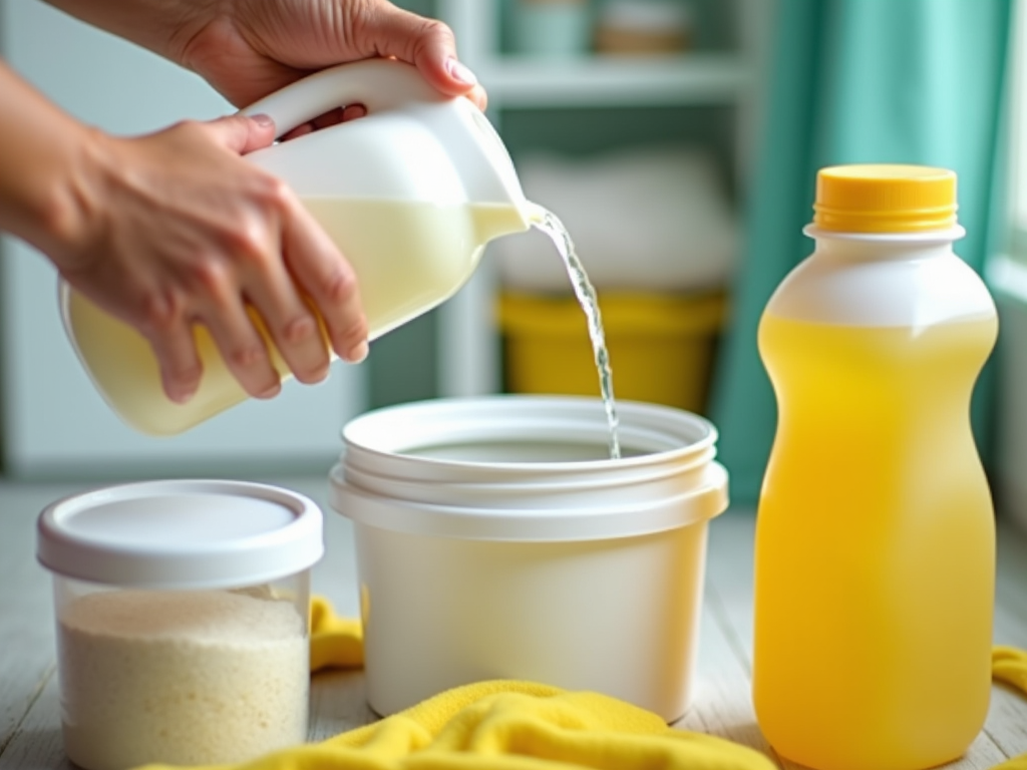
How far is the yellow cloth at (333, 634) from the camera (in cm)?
116.9
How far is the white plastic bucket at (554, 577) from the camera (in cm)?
104.9
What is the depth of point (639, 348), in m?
1.682
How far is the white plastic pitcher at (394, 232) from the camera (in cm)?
96.2
